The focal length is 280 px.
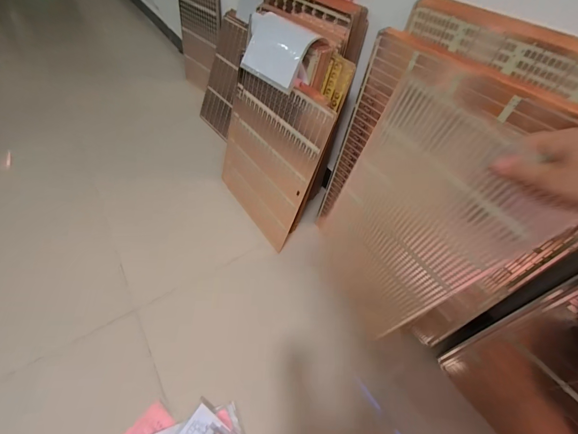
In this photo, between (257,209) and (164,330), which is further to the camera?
(257,209)

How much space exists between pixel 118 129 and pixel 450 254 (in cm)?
203.2

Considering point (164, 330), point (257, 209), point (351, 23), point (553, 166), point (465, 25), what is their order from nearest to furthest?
point (553, 166) → point (465, 25) → point (351, 23) → point (164, 330) → point (257, 209)

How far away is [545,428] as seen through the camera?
57.5 centimetres

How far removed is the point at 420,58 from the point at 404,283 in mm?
397

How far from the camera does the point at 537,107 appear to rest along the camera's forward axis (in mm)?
379

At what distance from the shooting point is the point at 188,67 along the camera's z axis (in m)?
1.453

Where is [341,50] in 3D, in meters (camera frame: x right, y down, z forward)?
(0.115, -0.367, 0.610)

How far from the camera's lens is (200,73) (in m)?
1.442

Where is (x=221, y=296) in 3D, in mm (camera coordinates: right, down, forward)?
(-207, 245, 849)

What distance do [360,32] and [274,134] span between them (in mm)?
303

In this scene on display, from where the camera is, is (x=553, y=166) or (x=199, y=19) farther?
(x=199, y=19)

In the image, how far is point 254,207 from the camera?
906 mm

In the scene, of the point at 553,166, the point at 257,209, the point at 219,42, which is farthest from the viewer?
the point at 219,42

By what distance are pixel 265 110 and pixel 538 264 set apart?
66.0 cm

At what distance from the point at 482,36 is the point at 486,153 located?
0.253m

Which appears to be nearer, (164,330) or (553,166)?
(553,166)

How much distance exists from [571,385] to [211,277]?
81.5 cm

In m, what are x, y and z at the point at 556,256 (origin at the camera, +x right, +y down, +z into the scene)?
(0.410, 0.060, 0.424)

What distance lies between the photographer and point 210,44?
1233mm

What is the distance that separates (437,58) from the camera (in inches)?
18.43

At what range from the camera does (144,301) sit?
0.764 meters

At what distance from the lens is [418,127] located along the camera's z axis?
1.196 feet
